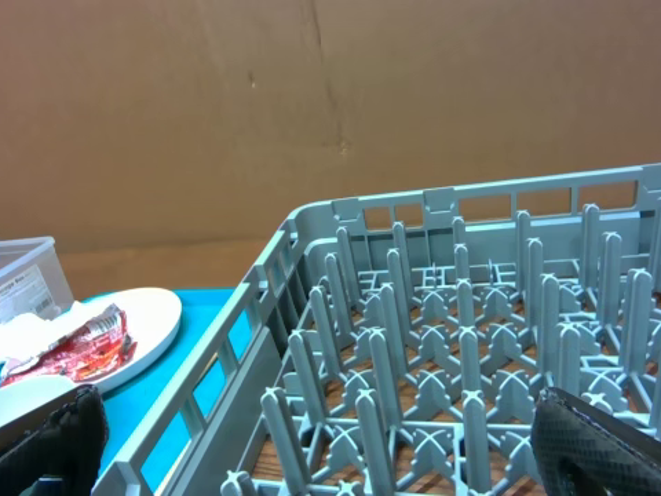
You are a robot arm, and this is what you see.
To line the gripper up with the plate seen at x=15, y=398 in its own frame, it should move 257 millimeters to the left and 203 millimeters down.
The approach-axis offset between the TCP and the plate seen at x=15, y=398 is 214 millimeters.
